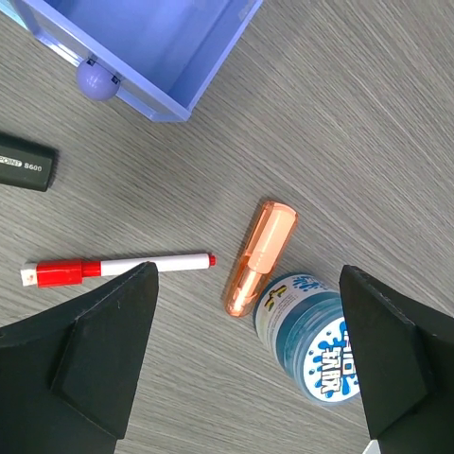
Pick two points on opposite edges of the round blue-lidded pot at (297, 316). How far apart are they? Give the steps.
Real span ≈ 8.7 cm
Edge pixels: (289, 273), (317, 402)
Span in the image = √((317 − 289)² + (402 − 273)²) = 132 px
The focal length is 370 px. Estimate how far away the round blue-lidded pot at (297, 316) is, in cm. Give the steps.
Distance = focal length × real span / span in the image = 370 × 8.7 / 132 = 24.4 cm
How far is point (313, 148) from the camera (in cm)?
26.4
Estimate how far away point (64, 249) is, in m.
0.22
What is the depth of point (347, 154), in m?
0.28
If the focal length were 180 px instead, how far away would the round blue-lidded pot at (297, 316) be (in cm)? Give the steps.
Distance = focal length × real span / span in the image = 180 × 8.7 / 132 = 11.9 cm
